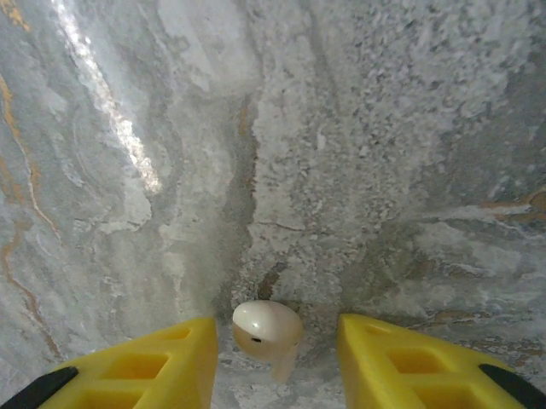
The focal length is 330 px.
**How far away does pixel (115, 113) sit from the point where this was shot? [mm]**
72 millimeters.

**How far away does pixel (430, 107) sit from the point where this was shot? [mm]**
66 millimeters.

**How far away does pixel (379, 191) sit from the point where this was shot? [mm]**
74 millimeters.

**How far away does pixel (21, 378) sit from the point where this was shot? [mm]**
118 millimeters.

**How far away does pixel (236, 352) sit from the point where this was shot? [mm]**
102 millimeters.

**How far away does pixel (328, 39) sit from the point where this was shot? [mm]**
62 millimeters.

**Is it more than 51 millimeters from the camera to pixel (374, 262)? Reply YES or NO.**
YES

